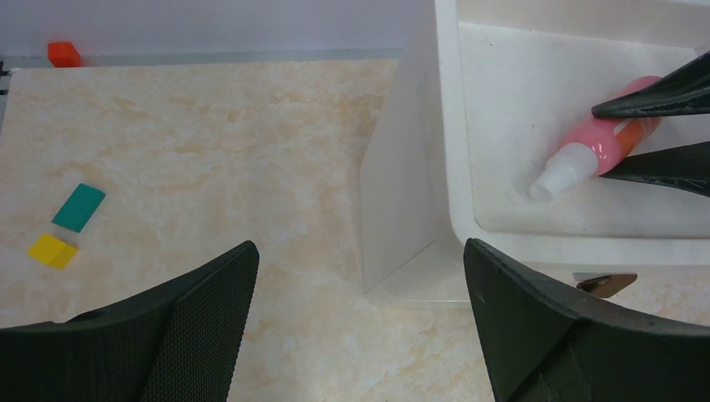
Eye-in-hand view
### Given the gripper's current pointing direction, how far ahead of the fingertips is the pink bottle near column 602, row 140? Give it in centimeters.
around 7.8 centimeters

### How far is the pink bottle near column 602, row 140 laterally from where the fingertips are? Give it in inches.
right 5.4 inches

